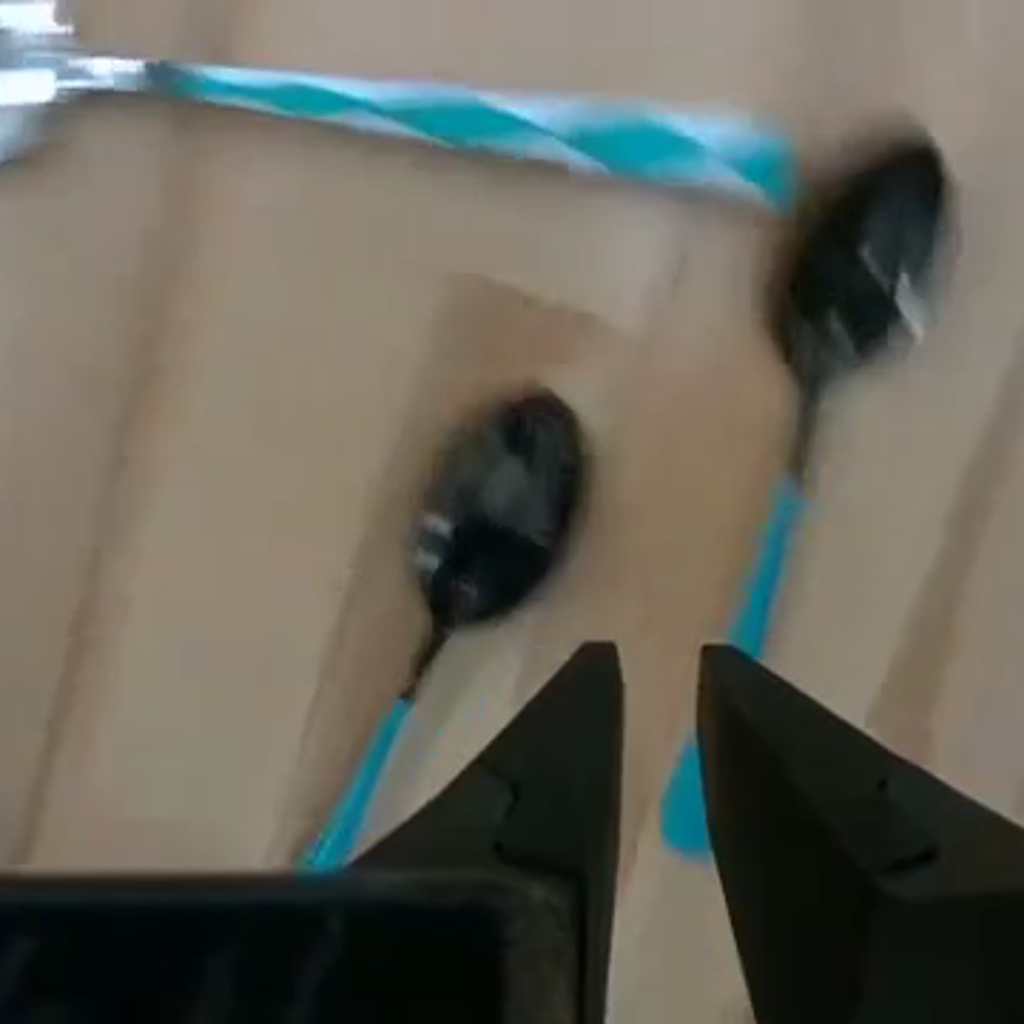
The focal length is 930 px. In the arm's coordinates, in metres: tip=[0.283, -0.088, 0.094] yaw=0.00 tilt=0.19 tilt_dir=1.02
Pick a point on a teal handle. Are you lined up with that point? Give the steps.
Teal handle: pixel (376, 758)
Spot straight below the gripper: (578, 525)
Offset right in the image: about -0.048 m
Offset up in the image: about -0.056 m
Image right, in the arm's axes = (cos(yaw), sin(yaw)) = (cos(0.00), sin(0.00)) = (1.000, 0.000)
Image up, in the arm's axes = (-sin(yaw), cos(yaw)) = (0.000, 1.000)
Move = offset right * image right + offset up * image up = -0.048 * (1.000, 0.000) + (-0.056) * (0.000, 1.000) = (-0.048, -0.056) m
Goal = tip + move = (0.283, -0.088) + (-0.048, -0.056) = (0.235, -0.144) m
Distance to move = sqrt((-0.048)^2 + (-0.056)^2) = 0.074 m
Lined up (within 0.02 m)? 0.074 >= 0.02, so no
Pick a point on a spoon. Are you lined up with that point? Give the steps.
Spoon: pixel (502, 499)
Spot straight below the gripper: (578, 525)
Offset right in the image: about -0.017 m
Offset up in the image: about 0.007 m
Image right, in the arm's axes = (cos(yaw), sin(yaw)) = (cos(0.00), sin(0.00)) = (1.000, 0.000)
Image up, in the arm's axes = (-sin(yaw), cos(yaw)) = (0.000, 1.000)
Move = offset right * image right + offset up * image up = -0.017 * (1.000, 0.000) + 0.007 * (0.000, 1.000) = (-0.017, 0.007) m
Goal = tip + move = (0.283, -0.088) + (-0.017, 0.007) = (0.266, -0.081) m
Distance to move = sqrt((-0.017)^2 + 0.007^2) = 0.018 m
Lined up (within 0.02 m)? 0.018 < 0.02, so yes
